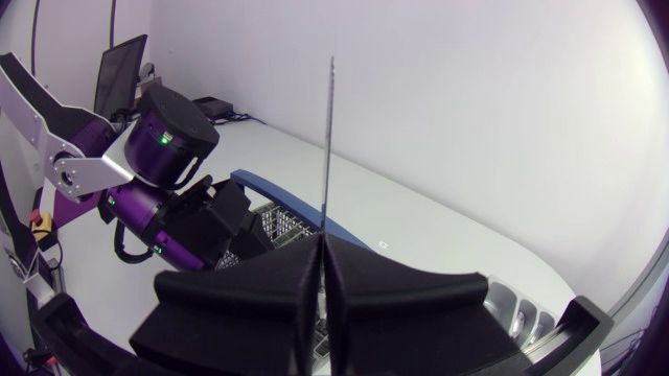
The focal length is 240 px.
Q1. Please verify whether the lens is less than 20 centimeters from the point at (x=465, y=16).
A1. No.

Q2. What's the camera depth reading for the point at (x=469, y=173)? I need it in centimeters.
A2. ~57.8 centimeters.

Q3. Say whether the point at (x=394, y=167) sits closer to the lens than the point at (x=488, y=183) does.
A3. No.

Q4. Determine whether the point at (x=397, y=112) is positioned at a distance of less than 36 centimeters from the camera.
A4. No.

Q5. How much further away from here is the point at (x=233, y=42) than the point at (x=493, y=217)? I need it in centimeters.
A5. ~37.6 centimeters.

